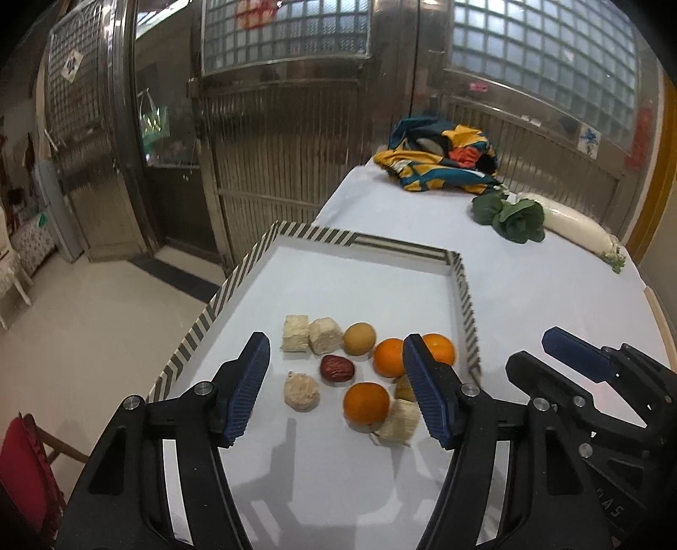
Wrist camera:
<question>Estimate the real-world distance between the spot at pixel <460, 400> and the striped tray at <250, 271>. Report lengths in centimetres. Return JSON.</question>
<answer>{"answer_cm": 23.8}</answer>
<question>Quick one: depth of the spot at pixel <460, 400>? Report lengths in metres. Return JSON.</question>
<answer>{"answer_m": 0.072}</answer>
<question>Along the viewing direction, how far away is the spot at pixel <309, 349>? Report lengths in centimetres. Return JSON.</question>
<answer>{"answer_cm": 21.7}</answer>
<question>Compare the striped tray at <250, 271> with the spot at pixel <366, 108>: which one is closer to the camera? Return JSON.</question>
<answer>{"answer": "striped tray at <250, 271>"}</answer>
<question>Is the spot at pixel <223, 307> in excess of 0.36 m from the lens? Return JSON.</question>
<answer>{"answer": false}</answer>
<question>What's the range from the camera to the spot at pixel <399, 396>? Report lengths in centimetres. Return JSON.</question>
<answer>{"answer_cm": 17.5}</answer>
